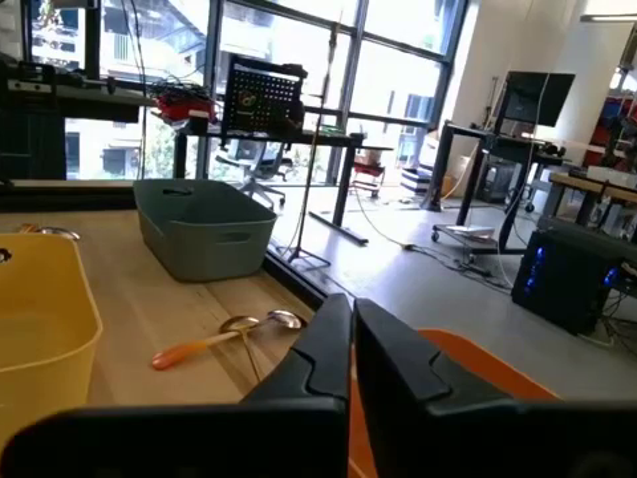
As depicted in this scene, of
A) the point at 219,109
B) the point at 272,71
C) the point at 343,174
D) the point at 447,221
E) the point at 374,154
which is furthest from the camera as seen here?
the point at 374,154

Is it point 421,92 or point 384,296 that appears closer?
point 384,296

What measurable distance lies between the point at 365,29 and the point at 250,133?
2.644 m

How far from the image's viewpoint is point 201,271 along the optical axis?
1.656 ft

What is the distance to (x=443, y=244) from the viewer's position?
366.9 centimetres

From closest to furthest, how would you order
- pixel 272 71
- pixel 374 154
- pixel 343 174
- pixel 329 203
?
pixel 272 71 < pixel 343 174 < pixel 329 203 < pixel 374 154

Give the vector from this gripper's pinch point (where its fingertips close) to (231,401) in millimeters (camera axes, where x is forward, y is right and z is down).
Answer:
(234, -81, 112)

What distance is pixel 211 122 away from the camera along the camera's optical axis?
248.6 centimetres

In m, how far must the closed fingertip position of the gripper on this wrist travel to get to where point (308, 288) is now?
0.422

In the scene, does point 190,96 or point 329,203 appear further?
point 329,203

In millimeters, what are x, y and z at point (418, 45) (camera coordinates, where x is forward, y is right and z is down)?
(4865, 1148, -2208)

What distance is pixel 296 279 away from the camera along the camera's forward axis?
545mm

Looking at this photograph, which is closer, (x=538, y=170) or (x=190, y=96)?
(x=190, y=96)

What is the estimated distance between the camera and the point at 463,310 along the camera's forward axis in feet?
8.432

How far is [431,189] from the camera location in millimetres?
4635

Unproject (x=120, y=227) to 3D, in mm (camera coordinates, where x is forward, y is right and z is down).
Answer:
(646, -300, -17)

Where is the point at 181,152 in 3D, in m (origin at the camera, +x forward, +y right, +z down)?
(2.596, -0.832, -0.528)

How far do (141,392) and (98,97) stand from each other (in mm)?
913

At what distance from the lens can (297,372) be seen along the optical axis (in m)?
0.065

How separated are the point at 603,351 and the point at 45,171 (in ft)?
12.125

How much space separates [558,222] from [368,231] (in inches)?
58.19

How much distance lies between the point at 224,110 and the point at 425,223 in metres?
2.507

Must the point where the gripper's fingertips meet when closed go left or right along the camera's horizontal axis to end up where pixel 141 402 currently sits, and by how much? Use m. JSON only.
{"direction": "left", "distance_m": 0.146}

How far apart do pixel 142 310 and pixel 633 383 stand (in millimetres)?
2506

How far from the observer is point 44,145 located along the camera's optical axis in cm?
289.0

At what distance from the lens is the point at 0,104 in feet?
1.593

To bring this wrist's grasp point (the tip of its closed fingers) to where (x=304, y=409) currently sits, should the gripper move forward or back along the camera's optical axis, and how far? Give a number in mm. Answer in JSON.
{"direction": "back", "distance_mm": 74}
